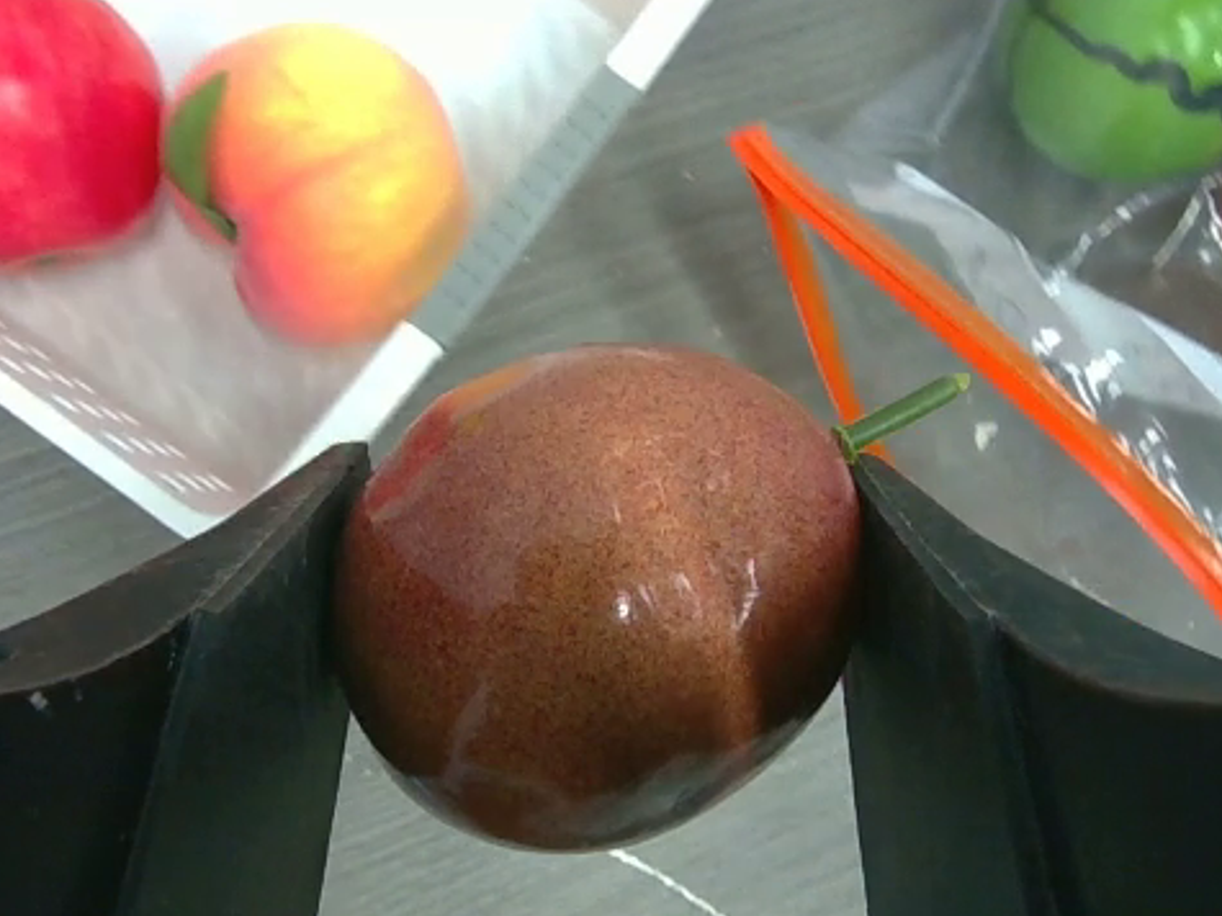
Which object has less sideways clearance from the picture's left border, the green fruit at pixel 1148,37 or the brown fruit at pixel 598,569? the brown fruit
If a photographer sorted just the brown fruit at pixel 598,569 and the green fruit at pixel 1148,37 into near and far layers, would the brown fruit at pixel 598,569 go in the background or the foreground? the foreground
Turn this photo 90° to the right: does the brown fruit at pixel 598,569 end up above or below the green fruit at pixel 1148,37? above
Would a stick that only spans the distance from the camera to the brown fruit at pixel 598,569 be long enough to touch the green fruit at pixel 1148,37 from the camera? no
